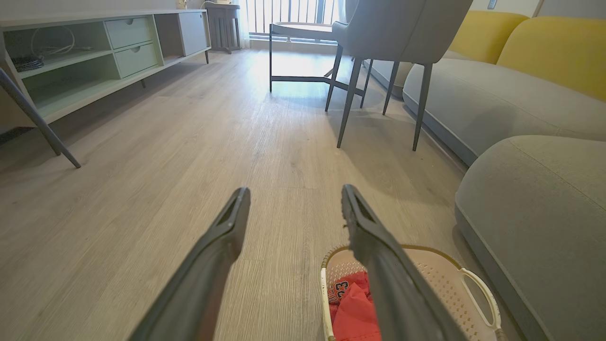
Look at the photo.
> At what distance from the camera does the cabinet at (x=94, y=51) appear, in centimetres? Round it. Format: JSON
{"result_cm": 115}
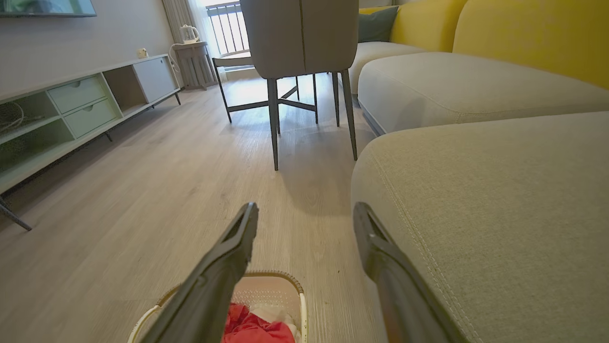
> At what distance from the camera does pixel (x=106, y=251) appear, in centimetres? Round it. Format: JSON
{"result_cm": 80}
